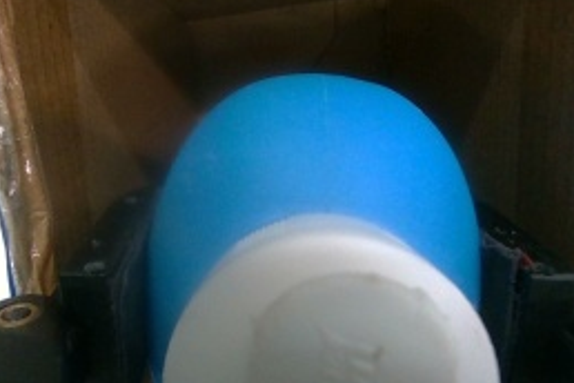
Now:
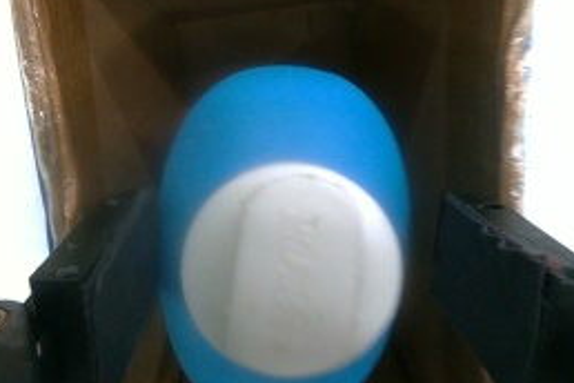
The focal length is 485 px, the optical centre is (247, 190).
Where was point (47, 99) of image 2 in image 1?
[7, 110]
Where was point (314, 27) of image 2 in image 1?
[341, 25]
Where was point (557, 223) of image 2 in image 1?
out of view
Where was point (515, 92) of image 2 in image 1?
out of view
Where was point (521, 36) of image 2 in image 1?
out of view
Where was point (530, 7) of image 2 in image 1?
out of view
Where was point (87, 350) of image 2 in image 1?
on the gripper
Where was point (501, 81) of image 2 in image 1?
out of view
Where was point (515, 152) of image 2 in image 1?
out of view
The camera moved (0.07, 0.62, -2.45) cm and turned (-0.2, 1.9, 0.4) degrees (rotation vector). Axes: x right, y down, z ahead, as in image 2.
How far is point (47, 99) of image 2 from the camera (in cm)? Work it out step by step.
Match in image 1: (7, 110)
Lens distortion: small
Without the rotation = (7, 110) rotated by (0.2, -1.9, -0.4) degrees = (-14, 109)
Shift in x = -14 - 47 = -61 px
Pixels from centre = -14 - 247 = -261 px
Depth = (focal length · move right - pixels from centre · move ahead) / shift = (485 · 0.07 - (-261) · (-2.45)) / (-61) = (33.95 - 639.45) / (-61) = -605.5 / (-61) = 9.9 cm
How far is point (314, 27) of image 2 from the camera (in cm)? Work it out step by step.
Match in image 1: (341, 25)
Lens distortion: small
Without the rotation = (341, 25) rotated by (0.2, -1.9, -0.4) degrees = (323, 23)
Shift in x = 323 - 314 = 9 px, too small to triangulate
Estimated depth ≈ 24.8 cm
